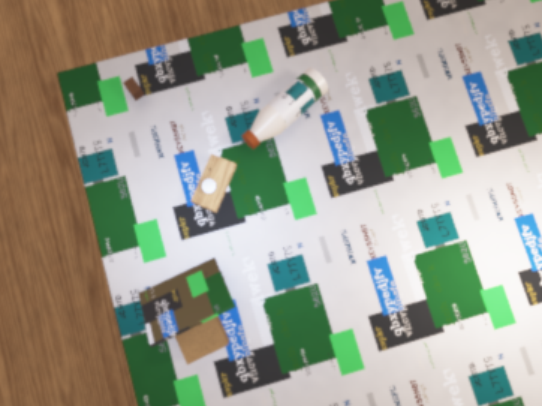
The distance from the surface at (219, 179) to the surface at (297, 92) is 18.8 centimetres.
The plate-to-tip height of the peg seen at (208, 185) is 0.9 centimetres.
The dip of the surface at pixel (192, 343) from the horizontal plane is 0 deg.
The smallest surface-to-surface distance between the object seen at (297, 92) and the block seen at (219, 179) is 3.8 centimetres.
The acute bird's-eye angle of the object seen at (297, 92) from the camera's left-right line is 43 deg.
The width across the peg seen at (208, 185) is 2.2 centimetres.
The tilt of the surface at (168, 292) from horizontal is 40 deg.
